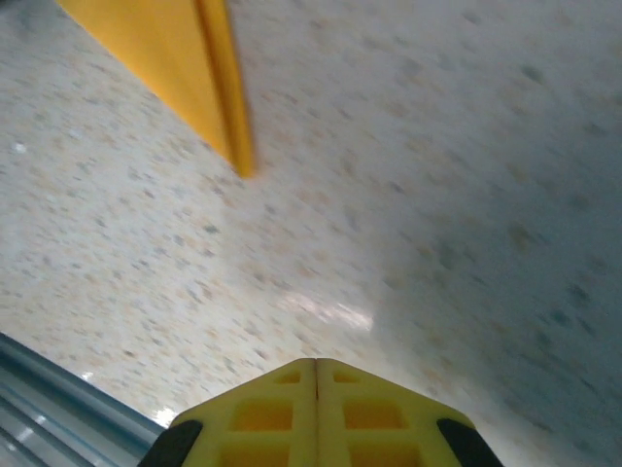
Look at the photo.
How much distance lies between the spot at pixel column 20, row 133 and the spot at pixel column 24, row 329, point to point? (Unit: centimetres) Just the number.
12.0
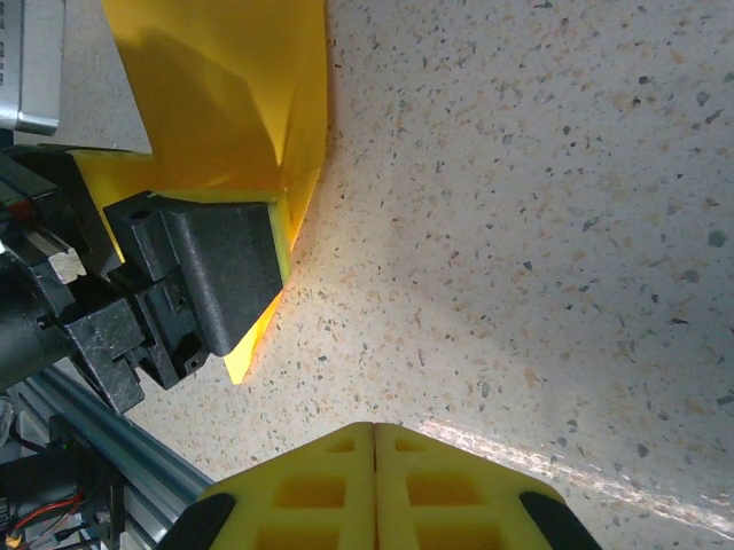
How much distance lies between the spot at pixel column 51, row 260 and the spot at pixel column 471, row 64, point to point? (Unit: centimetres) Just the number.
14.4
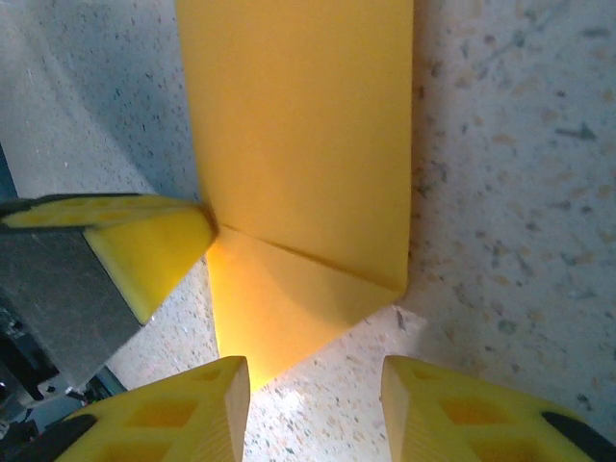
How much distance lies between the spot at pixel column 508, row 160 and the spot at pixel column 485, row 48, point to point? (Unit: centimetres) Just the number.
2.0
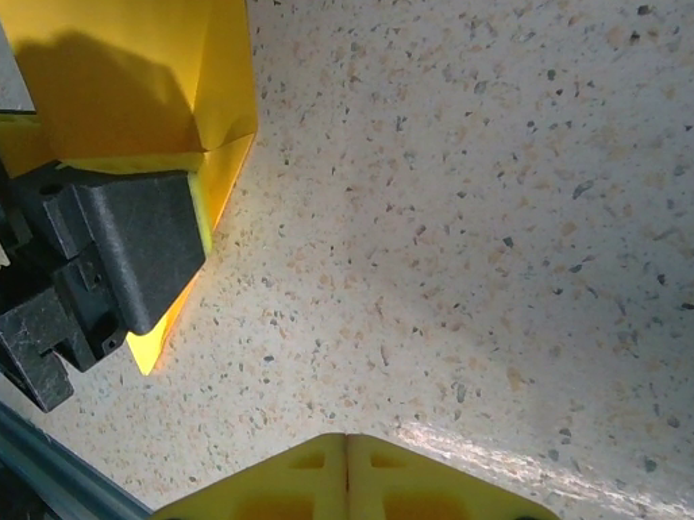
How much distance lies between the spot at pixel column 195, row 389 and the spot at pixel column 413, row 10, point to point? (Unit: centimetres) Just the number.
17.5
